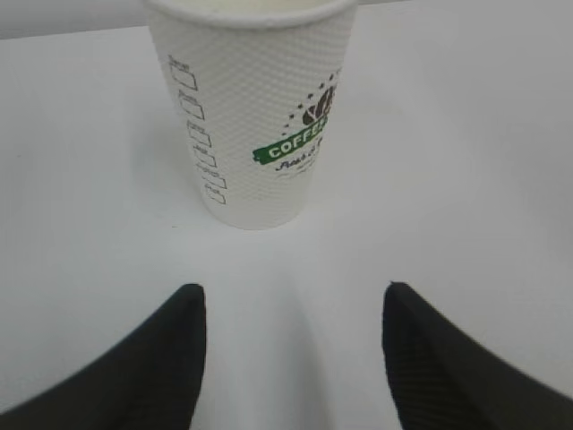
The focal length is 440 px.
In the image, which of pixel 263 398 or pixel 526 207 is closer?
pixel 263 398

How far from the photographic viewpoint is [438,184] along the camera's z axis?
253mm

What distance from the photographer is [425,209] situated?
9.44 inches

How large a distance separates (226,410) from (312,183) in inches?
5.00

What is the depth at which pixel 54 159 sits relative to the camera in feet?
0.824

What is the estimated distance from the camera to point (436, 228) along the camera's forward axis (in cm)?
23.1

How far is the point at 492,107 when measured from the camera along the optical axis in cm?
30.6

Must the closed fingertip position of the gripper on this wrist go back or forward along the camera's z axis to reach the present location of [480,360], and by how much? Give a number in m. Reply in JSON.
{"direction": "back", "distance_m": 0.040}

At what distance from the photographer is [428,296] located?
203 mm

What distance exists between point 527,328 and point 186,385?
160mm

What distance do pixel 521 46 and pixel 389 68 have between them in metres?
0.125

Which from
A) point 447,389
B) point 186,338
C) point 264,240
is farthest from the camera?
point 264,240

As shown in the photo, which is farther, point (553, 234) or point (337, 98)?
point (337, 98)

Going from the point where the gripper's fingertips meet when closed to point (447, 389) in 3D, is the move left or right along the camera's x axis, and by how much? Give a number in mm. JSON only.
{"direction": "right", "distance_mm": 26}

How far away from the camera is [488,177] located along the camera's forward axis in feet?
0.848

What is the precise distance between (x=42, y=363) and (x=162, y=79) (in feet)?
0.659

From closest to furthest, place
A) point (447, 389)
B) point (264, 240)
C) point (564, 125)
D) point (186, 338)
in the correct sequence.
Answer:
point (447, 389), point (186, 338), point (264, 240), point (564, 125)

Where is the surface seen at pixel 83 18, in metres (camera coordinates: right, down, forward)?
(-0.168, -0.151, 0.369)

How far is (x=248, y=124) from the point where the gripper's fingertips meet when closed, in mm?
74

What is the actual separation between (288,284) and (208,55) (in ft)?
0.363

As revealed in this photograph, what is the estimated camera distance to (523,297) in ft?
0.672

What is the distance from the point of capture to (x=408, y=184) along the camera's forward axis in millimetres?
252

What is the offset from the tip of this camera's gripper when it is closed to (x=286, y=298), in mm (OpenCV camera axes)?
(-3, 13, 79)

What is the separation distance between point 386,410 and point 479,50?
301mm

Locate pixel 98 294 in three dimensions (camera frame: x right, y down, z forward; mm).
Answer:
(-83, 41, 196)

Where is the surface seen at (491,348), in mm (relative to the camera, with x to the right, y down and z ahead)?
(87, 62, 188)

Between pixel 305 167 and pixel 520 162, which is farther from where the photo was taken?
pixel 520 162
